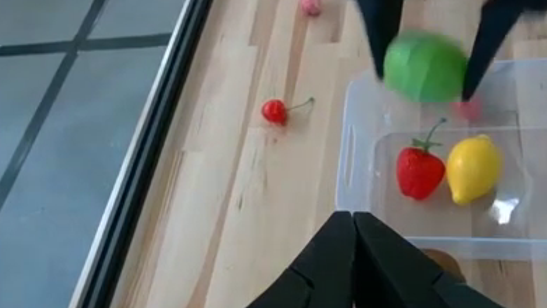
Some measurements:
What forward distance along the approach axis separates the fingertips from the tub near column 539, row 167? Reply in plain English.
The approach-axis offset between the TCP and the tub near column 539, row 167 is 25.6 centimetres.
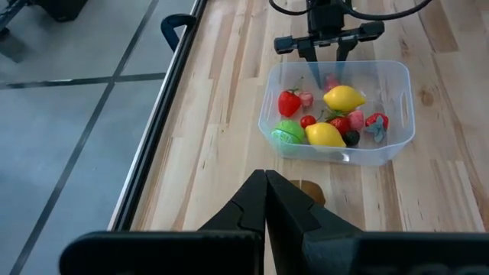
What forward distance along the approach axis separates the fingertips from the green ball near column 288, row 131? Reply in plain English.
The approach-axis offset between the TCP and the green ball near column 288, row 131 is 27.4 centimetres.
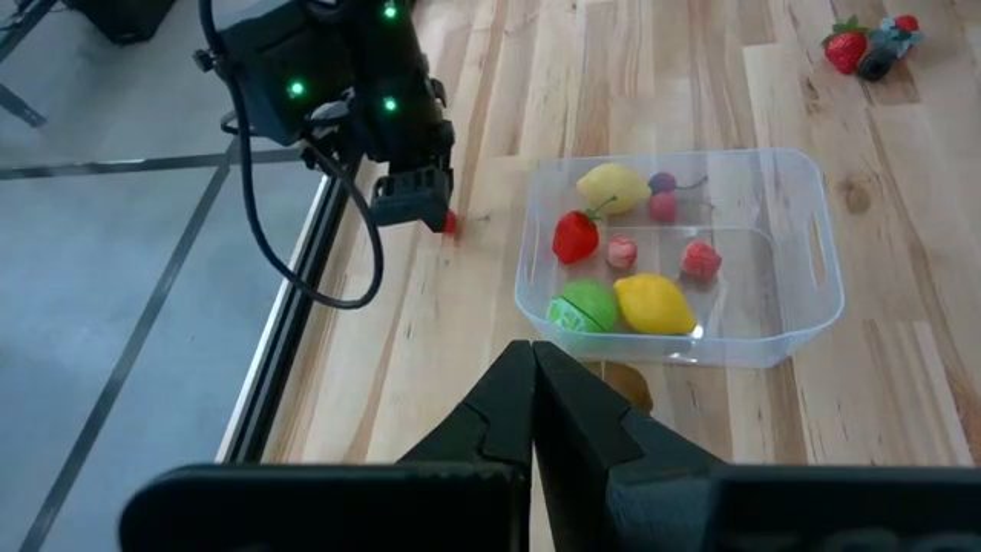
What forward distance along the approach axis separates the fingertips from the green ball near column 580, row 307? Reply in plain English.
The approach-axis offset between the TCP and the green ball near column 580, row 307 is 24.7 centimetres.
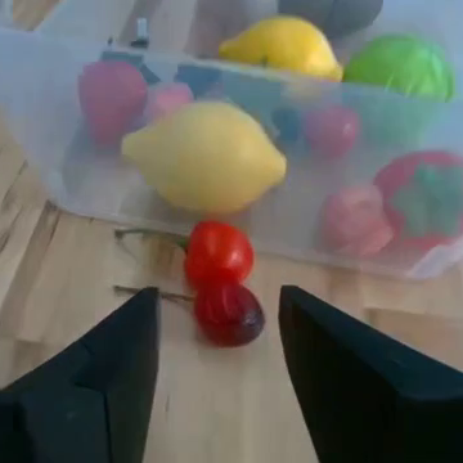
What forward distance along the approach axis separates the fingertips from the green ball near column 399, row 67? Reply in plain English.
The approach-axis offset between the TCP and the green ball near column 399, row 67 is 10.7 centimetres.
